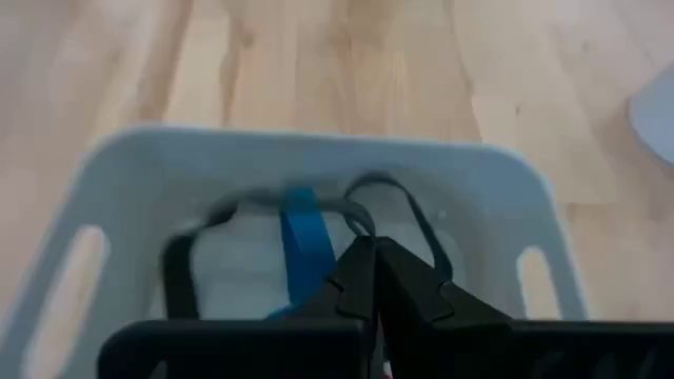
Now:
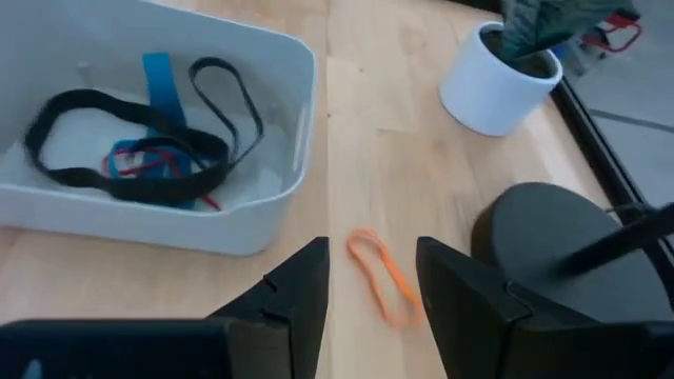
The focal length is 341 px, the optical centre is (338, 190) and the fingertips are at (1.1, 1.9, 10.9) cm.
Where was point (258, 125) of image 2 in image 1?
[432, 243]
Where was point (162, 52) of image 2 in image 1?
[304, 188]
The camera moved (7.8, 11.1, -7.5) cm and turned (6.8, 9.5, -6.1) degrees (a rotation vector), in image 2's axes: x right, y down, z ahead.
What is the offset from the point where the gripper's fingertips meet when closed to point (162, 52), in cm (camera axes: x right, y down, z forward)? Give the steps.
In image 1: (304, 188)
Lens distortion: small
With the camera's turn undone = (304, 188) rotated by (-6.8, -9.5, 6.1) degrees = (243, 222)
Shift in y = 222 - 52 = 170 px
Pixels from centre = 222 - 190 = 32 px
Depth = (focal length * move down - pixels from centre * move ahead) / shift = (341 * 11.1 - 32 * (-7.5)) / 170 = (3785.1 - (-240)) / 170 = 4025.1 / 170 = 23.7 cm
Right of the camera = (x - centre x) * depth / focal length = (162 - 338) * 23.7 / 341 = -12.2 cm
Down from the camera = (y - centre y) * depth / focal length = (52 - 190) * 23.7 / 341 = -9.6 cm
From the fingertips = (right, down, depth) - fingertips = (-12.2, -9.6, 23.7) - (1.1, 1.9, 10.9) = (-13.3, -11.5, 12.8) cm
Between the fingers? no
